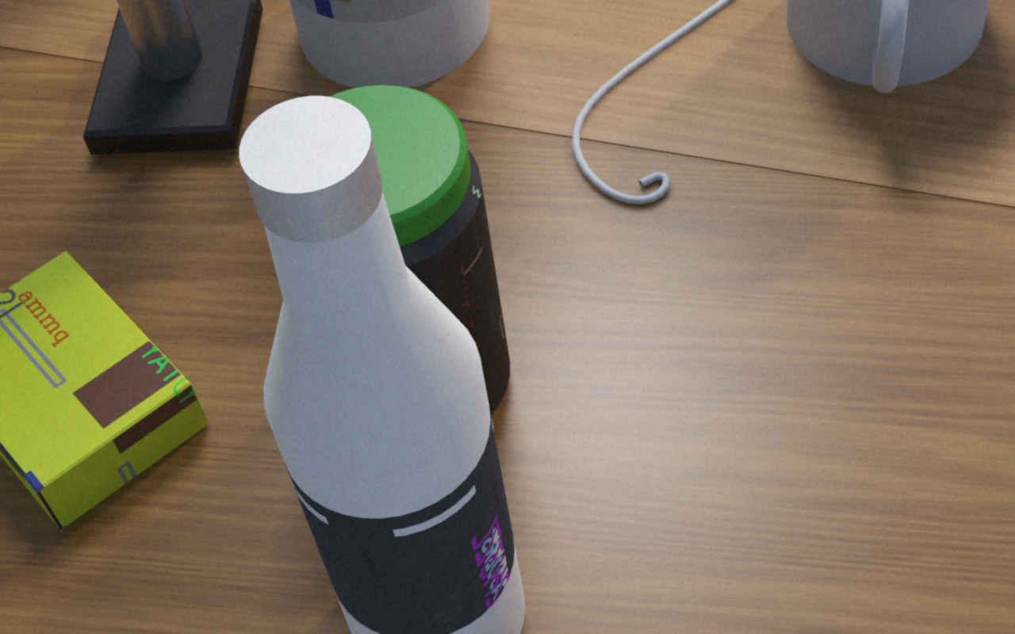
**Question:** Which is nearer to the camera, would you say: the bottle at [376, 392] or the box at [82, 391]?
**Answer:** the bottle

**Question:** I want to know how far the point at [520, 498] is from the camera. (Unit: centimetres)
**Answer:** around 55.7 cm

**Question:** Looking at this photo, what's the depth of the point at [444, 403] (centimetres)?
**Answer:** around 40.6 cm

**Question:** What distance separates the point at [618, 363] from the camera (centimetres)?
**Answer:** around 58.9 cm

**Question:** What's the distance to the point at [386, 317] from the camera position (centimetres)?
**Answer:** around 38.3 cm

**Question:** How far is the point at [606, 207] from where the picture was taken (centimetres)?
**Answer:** around 63.7 cm

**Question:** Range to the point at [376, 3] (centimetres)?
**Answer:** around 65.0 cm

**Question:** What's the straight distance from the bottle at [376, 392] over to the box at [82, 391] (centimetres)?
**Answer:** around 21.5 cm

